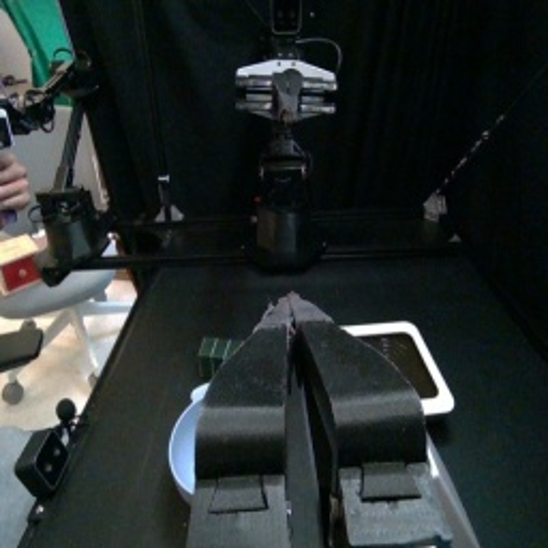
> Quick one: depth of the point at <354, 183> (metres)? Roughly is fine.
0.83 metres
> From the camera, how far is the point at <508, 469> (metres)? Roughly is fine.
0.39 metres
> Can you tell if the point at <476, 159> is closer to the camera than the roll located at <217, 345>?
No
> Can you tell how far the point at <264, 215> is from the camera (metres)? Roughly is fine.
0.70 metres
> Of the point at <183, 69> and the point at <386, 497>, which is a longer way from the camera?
The point at <183, 69>
